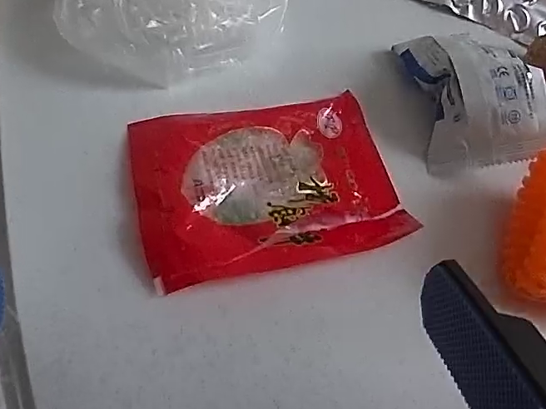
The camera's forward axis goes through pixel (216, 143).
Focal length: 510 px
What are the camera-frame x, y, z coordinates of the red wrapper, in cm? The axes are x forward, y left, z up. (22.3, -3.6, -2.4)
